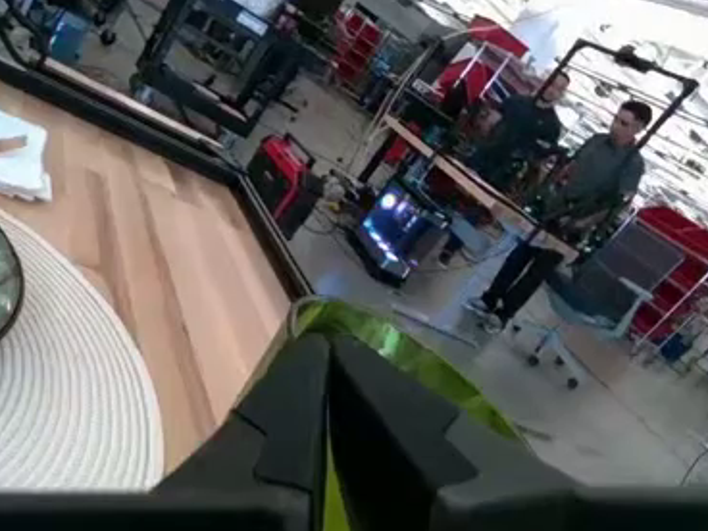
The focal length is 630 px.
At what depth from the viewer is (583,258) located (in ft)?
13.304

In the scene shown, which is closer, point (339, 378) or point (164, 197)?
point (339, 378)

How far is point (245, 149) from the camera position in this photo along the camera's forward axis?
3.846 meters

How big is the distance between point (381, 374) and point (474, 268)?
3991 mm

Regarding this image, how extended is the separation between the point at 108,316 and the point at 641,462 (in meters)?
4.116

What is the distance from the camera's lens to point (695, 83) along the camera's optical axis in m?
4.442

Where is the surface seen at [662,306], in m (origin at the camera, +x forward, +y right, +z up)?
(4.124, 1.860, -0.252)

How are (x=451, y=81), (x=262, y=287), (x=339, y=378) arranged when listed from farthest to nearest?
1. (x=451, y=81)
2. (x=262, y=287)
3. (x=339, y=378)

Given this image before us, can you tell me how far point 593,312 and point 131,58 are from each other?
10.394 feet

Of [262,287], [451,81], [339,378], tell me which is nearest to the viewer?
[339,378]

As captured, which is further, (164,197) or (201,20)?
(201,20)

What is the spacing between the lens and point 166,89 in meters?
3.497

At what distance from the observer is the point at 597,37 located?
4716 mm

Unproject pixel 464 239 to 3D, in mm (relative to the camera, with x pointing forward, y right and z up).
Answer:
(3932, 650, 159)

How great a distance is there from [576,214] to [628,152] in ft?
1.663

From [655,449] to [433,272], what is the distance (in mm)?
1730

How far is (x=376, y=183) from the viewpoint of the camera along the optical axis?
4387 mm

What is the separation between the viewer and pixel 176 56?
3487 mm

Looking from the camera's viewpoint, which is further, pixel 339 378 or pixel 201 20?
pixel 201 20

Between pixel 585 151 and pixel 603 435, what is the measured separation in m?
1.699

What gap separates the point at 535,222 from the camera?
3.655m

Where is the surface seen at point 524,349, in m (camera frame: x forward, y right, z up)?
(4.387, 1.112, -0.559)

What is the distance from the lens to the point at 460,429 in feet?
0.240
